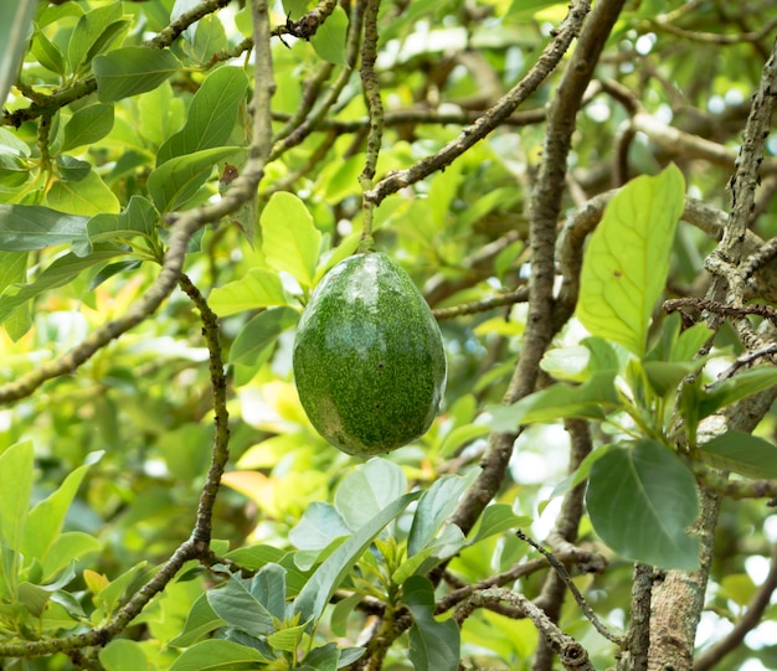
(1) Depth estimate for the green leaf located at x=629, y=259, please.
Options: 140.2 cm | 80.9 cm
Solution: 80.9 cm
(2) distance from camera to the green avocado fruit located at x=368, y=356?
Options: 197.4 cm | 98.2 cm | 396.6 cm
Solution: 98.2 cm
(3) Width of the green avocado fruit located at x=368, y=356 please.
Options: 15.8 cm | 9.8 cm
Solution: 9.8 cm
